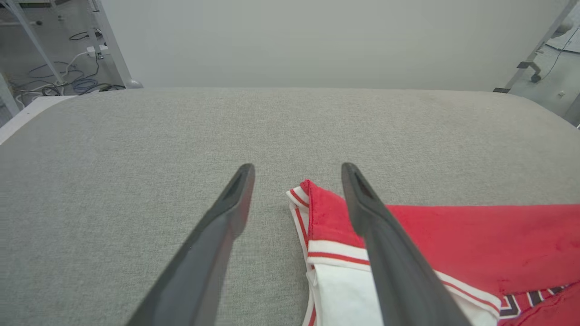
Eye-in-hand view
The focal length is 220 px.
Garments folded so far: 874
**Question:** Looking at this photo, what's the depth of the metal frame leg located at (111, 45)?
**Answer:** about 55.8 centimeters

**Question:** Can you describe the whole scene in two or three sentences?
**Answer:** A wide grey tabletop fills most of the view, with a red and white cloth with striped trim at the lower right. Two dark gripper fingers reach in from the bottom edge. Behind the table is a plain pale panel, with cables and metal supports visible near the upper corners.

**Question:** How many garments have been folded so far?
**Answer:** So far, 874 garments have been folded.

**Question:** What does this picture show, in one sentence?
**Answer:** Two dark gripper fingers point toward a piece of red and white fabric lying on a grey surface.

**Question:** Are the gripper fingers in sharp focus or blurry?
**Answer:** Blurry

**Question:** How much is the distance from the metal frame leg located at (111, 45) to the spot at pixel (321, 99)?
**Answer:** about 57.9 centimeters

